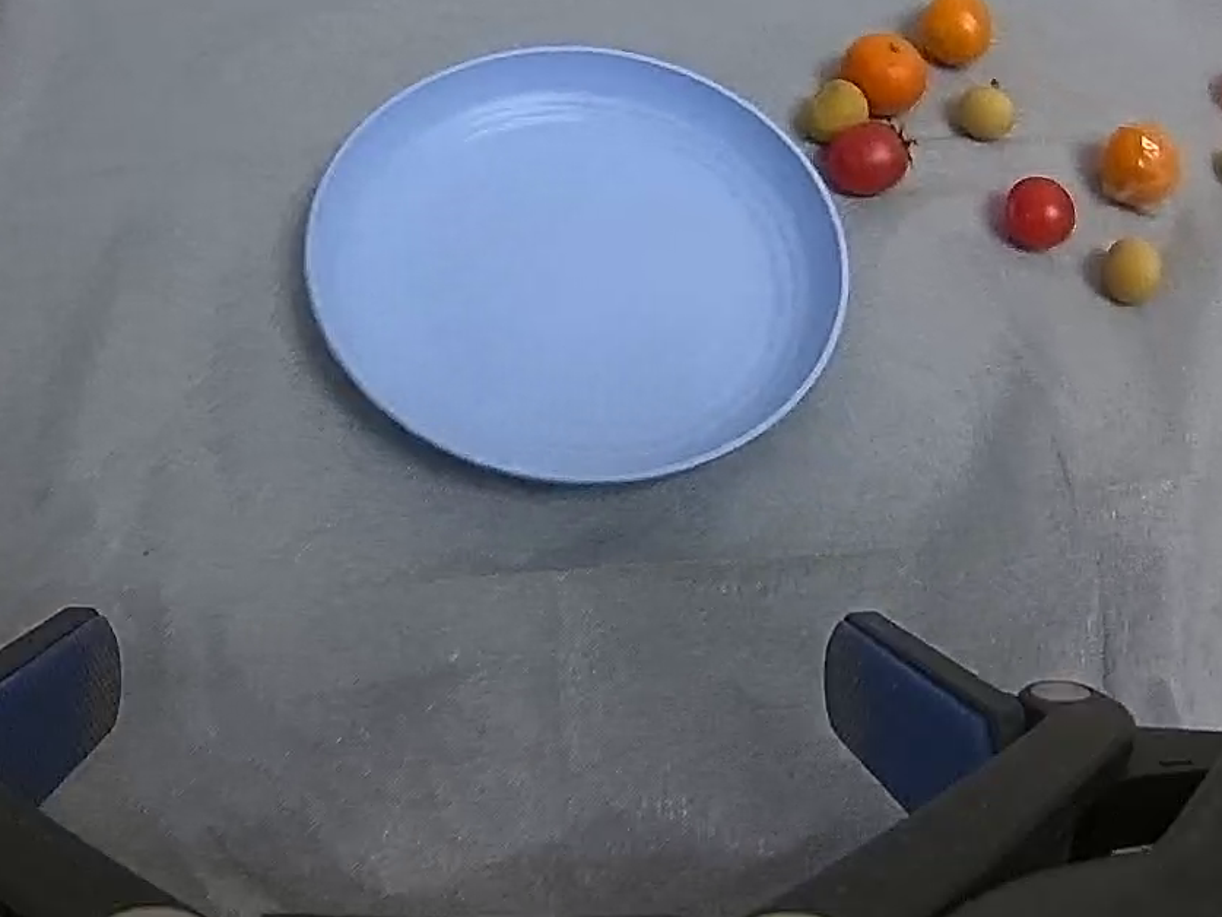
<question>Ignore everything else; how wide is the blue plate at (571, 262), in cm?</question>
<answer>roughly 19.8 cm</answer>
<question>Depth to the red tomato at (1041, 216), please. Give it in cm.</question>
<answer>roughly 39.9 cm</answer>
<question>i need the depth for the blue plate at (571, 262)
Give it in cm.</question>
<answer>roughly 39.6 cm</answer>
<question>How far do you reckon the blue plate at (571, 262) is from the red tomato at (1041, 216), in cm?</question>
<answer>roughly 19.7 cm</answer>
